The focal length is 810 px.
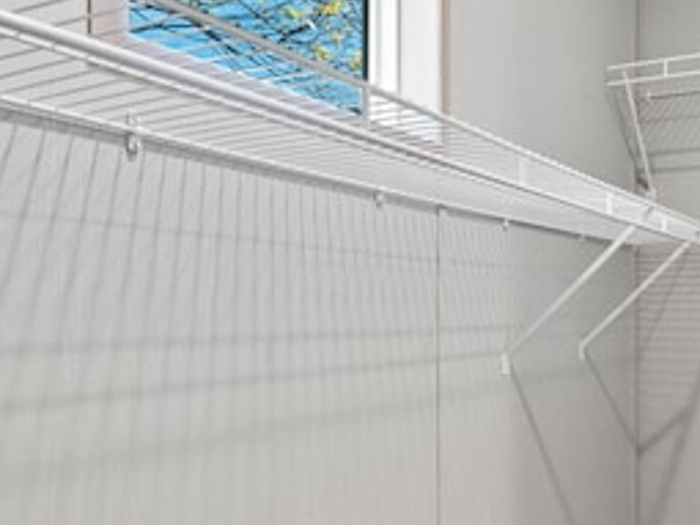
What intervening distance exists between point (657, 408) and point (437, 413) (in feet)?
3.78

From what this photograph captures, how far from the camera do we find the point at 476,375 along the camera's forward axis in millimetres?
1525

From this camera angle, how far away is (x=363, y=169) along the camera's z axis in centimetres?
109

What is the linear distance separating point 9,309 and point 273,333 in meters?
0.34

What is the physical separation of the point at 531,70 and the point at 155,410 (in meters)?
1.18

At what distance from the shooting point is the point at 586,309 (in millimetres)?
1977

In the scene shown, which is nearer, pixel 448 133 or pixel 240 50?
pixel 448 133

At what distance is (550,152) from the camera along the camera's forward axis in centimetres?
186

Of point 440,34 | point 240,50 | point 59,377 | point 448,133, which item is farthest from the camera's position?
point 440,34

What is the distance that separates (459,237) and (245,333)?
0.55 m

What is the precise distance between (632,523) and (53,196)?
6.39 feet

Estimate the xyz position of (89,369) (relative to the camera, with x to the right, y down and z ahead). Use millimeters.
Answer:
(-249, 111, 894)

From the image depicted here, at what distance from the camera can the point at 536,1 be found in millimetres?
1811

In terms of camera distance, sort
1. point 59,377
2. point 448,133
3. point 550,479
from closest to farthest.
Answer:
point 59,377
point 448,133
point 550,479

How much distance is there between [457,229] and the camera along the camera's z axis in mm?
1478

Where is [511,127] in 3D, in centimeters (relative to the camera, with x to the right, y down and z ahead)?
(35, -28, 170)

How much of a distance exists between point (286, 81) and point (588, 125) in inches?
43.9

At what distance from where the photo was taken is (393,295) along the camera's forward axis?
4.33 ft

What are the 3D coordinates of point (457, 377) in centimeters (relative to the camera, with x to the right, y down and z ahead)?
(20, 21, 147)

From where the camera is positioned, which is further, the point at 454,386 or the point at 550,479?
the point at 550,479

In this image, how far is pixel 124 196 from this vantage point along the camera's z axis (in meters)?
0.94

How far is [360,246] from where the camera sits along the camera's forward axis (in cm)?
126
